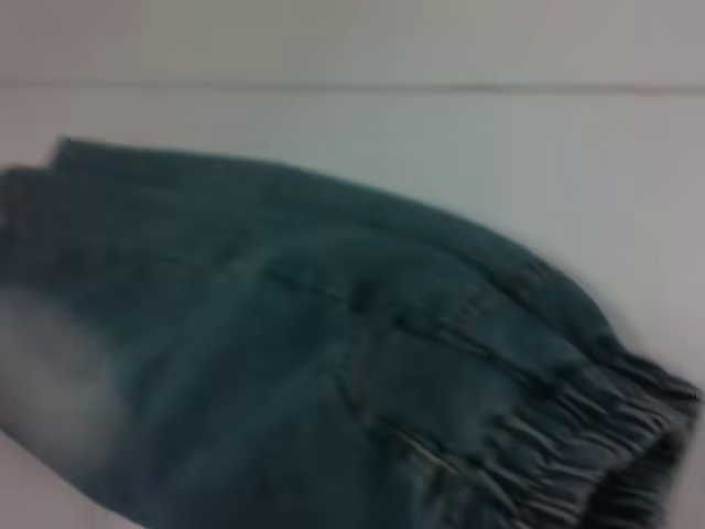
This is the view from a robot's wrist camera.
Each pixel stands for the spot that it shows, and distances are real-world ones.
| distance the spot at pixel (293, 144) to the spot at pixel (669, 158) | 240 mm. |
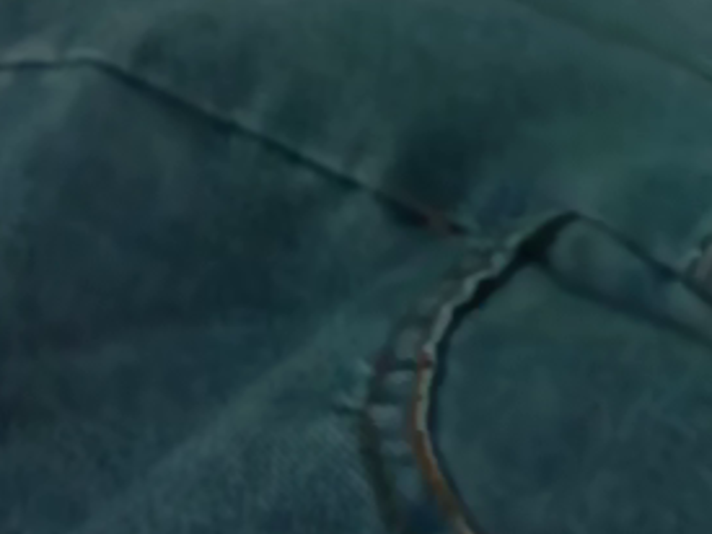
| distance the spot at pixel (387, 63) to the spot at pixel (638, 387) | 88 mm. |
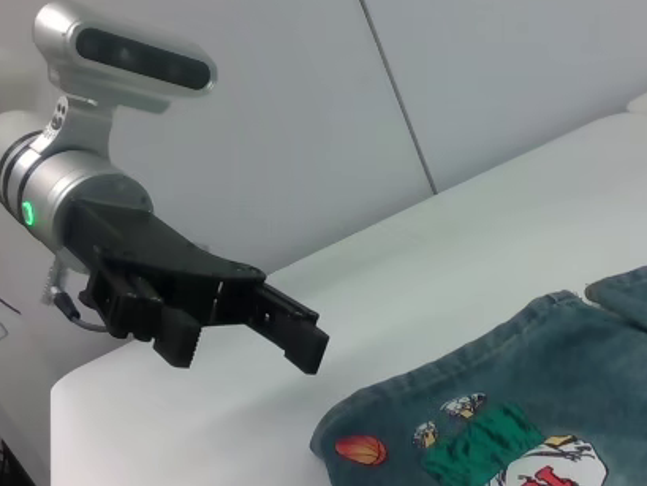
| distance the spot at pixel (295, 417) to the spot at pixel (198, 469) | 68 mm. |
